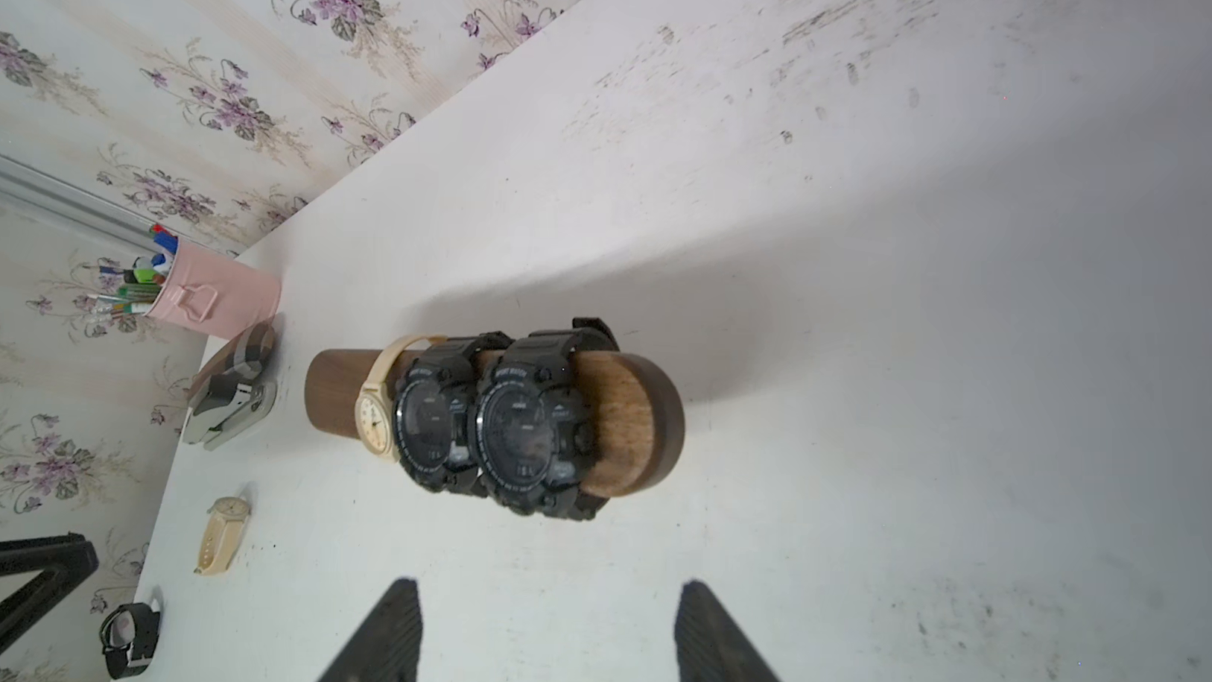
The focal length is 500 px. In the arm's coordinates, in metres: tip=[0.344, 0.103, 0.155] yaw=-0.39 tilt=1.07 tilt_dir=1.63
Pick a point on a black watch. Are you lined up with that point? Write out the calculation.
Black watch: at (536, 443)
Where the gripper would land if lowered straight down: (773, 596)
Gap right in the image ~ -0.048 m
Gap up in the image ~ 0.047 m
Image right, in the arm's axes = (cos(yaw), sin(yaw)) = (cos(-0.39), sin(-0.39)) = (0.925, -0.380)
Image up, in the arm's axes = (-sin(yaw), cos(yaw)) = (0.380, 0.925)
Move = gap right * image right + gap up * image up = -0.048 * (0.925, -0.380) + 0.047 * (0.380, 0.925) = (-0.027, 0.062) m
Target = tip + move = (0.344, 0.103) + (-0.027, 0.062) = (0.317, 0.165) m
Length of the move = sqrt((-0.027)**2 + 0.062**2) = 0.068 m
Lined up (within 0.02 m)? 0.068 >= 0.02, so no
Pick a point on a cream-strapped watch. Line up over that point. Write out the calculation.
Cream-strapped watch: at (372, 405)
Where the gripper would land if lowered straight down: (773, 596)
Gap right in the image ~ -0.156 m
Gap up in the image ~ 0.081 m
Image right, in the arm's axes = (cos(yaw), sin(yaw)) = (cos(-0.39), sin(-0.39)) = (0.925, -0.380)
Image up, in the arm's axes = (-sin(yaw), cos(yaw)) = (0.380, 0.925)
Move = gap right * image right + gap up * image up = -0.156 * (0.925, -0.380) + 0.081 * (0.380, 0.925) = (-0.114, 0.134) m
Target = tip + move = (0.344, 0.103) + (-0.114, 0.134) = (0.230, 0.237) m
Length of the move = sqrt((-0.114)**2 + 0.134**2) = 0.176 m
Already lined up (within 0.02 m)? 0.176 >= 0.02, so no
